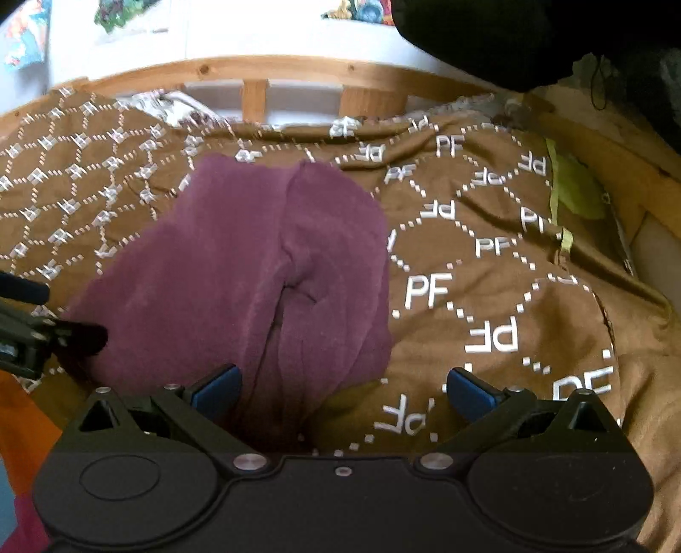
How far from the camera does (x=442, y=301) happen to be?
0.219 meters

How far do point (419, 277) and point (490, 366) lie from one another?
0.093 metres

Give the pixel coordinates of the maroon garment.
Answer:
(255,263)

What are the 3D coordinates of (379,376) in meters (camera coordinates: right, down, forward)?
(0.020, 0.050, 0.186)

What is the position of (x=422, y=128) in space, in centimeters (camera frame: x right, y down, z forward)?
(9.0, -19.1, 32.8)

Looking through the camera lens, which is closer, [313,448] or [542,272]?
[313,448]

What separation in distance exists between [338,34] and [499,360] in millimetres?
622

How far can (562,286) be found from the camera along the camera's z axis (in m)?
0.171

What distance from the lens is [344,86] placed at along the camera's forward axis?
0.481 m

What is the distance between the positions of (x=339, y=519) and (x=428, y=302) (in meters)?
0.196

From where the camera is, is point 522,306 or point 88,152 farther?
point 88,152

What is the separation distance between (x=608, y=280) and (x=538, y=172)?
0.468ft

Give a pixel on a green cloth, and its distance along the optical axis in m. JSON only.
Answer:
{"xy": [574, 191], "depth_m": 0.273}

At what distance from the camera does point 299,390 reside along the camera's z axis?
0.167 m

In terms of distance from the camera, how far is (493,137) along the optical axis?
0.980ft

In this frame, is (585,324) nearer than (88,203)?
Yes

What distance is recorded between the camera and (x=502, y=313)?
0.611ft

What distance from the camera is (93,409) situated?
62 mm

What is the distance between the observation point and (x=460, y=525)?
37 millimetres
